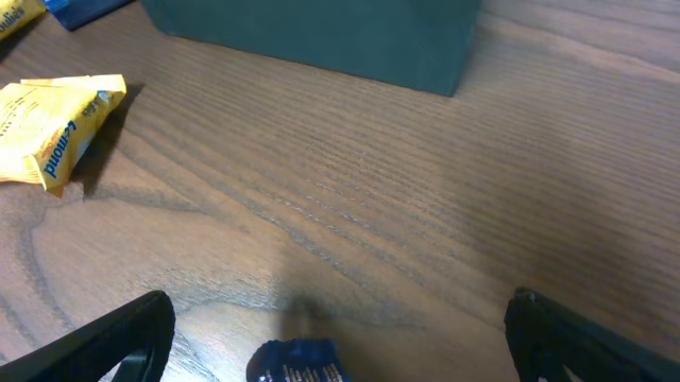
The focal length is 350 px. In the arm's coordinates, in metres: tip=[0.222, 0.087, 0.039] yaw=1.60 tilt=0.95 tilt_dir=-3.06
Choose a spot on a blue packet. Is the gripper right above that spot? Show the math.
Blue packet: pixel (298, 364)
Going straight down, the gripper lands at: (345, 337)
Offset right in the picture ≈ -0.015 m
Offset up in the picture ≈ -0.011 m
Picture right, in the arm's axes = (cos(yaw), sin(yaw)) = (cos(1.60), sin(1.60)) = (-0.029, 1.000)
Picture up, in the arm's axes = (-sin(yaw), cos(yaw)) = (-1.000, -0.029)
Move = offset right * picture right + offset up * picture up = -0.015 * (-0.029, 1.000) + (-0.011) * (-1.000, -0.029) = (0.011, -0.015) m
New position = tip + move = (0.222, 0.087) + (0.011, -0.015) = (0.233, 0.072) m
Distance to move = sqrt(0.011^2 + (-0.015)^2) = 0.019 m
Lined up (within 0.02 m)? 0.019 < 0.02, so yes
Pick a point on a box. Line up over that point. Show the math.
Box: pixel (318, 38)
Going straight down, the gripper lands at: (345, 337)
Offset right in the picture ≈ -0.013 m
Offset up in the picture ≈ 0.144 m
Picture right, in the arm's axes = (cos(yaw), sin(yaw)) = (cos(1.60), sin(1.60)) = (-0.029, 1.000)
Picture up, in the arm's axes = (-sin(yaw), cos(yaw)) = (-1.000, -0.029)
Move = offset right * picture right + offset up * picture up = -0.013 * (-0.029, 1.000) + 0.144 * (-1.000, -0.029) = (-0.144, -0.017) m
New position = tip + move = (0.222, 0.087) + (-0.144, -0.017) = (0.078, 0.070) m
Distance to move = sqrt((-0.144)^2 + (-0.017)^2) = 0.145 m
Already lined up (within 0.02 m)? 0.145 >= 0.02, so no
